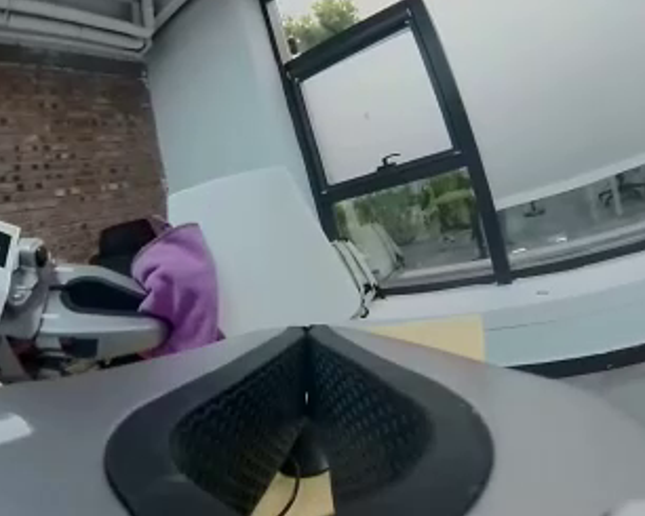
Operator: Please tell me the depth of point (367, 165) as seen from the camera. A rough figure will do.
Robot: 6 feet
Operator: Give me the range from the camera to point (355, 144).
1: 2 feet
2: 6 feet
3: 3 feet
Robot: 2
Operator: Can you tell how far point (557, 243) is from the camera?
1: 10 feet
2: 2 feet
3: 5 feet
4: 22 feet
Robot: 3
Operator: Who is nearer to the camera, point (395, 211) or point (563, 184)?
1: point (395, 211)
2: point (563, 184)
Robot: 2
